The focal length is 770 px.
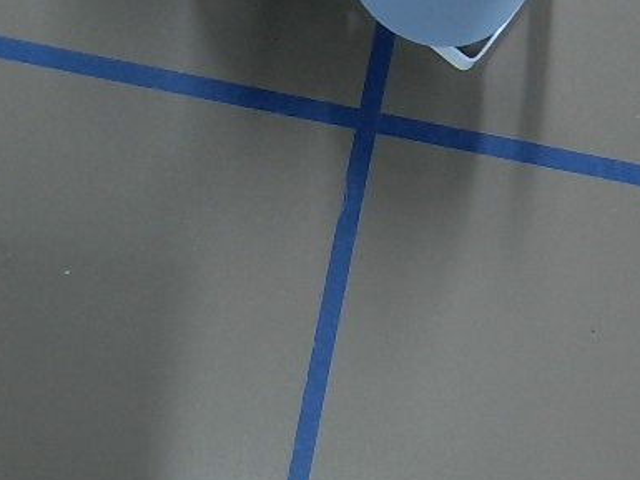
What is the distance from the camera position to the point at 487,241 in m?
0.371

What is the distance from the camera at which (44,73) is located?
35.7 centimetres

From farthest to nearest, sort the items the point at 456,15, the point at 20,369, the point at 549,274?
1. the point at 549,274
2. the point at 20,369
3. the point at 456,15

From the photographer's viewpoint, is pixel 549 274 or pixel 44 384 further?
pixel 549 274

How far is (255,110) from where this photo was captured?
36.5cm

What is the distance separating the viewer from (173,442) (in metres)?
0.353

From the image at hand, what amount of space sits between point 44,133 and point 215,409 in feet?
0.498

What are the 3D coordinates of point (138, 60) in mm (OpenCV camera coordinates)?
(-85, -84, 361)

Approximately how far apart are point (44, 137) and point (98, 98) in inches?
1.23

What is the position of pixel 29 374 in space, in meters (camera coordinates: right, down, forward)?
(-0.136, 0.063, 0.349)

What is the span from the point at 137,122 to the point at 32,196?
60 millimetres

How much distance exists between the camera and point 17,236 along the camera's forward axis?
35.2 centimetres

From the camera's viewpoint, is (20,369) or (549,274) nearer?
(20,369)

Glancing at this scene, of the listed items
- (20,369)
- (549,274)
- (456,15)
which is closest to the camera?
(456,15)

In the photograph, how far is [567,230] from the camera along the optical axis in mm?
374

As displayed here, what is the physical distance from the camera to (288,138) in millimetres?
365

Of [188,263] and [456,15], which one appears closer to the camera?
[456,15]

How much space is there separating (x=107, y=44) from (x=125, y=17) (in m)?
0.015

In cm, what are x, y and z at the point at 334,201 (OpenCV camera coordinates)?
(0.7, -1.8, 36.6)

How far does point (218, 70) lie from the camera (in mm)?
364

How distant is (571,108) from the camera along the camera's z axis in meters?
0.378

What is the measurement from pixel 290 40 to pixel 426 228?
0.110 meters

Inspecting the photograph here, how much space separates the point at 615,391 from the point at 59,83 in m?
0.302
